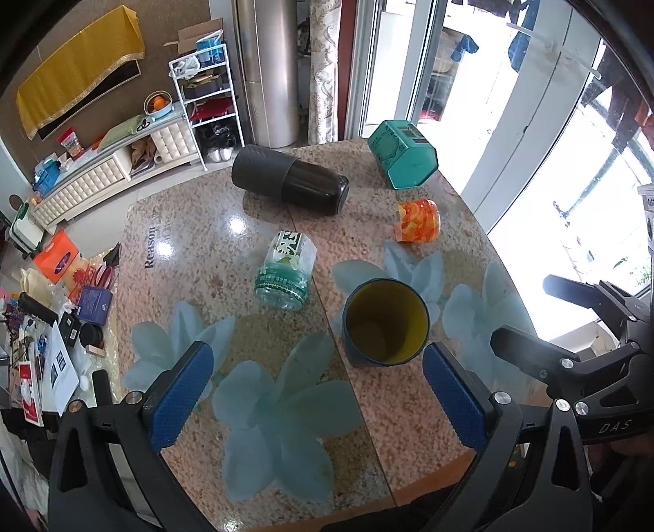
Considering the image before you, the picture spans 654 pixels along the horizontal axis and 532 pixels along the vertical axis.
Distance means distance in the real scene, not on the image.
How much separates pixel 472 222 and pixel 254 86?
1.455m

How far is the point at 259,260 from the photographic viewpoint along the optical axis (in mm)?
357

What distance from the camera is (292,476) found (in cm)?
22.7

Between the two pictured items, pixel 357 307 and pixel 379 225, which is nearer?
pixel 357 307

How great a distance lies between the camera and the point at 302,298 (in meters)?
0.288

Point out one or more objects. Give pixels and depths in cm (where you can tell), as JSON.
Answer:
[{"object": "cluttered side table", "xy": [53, 311]}, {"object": "stone table", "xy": [196, 229], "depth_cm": 38.1}, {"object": "black flask", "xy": [290, 180], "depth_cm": 34.3}, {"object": "green-labelled jar", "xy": [286, 270], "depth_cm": 27.9}, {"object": "teal hexagonal tin", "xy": [403, 154], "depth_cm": 35.0}, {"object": "orange jar", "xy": [417, 221], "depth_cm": 32.7}]

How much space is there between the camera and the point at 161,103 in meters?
1.113

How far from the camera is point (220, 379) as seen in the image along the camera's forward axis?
0.280 metres

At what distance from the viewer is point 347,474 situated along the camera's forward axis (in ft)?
0.753

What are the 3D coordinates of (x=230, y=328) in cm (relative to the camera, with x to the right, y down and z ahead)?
(-12.0, 7.4, 31.0)

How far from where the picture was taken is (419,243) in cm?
37.7

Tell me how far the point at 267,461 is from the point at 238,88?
5.798 feet

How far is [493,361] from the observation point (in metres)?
0.290

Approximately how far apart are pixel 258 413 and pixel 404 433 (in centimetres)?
18.1

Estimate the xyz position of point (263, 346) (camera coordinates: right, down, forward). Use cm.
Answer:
(-7.4, 9.3, 30.2)

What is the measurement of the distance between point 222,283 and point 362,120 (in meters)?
1.623

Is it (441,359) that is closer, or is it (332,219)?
(441,359)

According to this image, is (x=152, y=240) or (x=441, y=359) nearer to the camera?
(x=441, y=359)
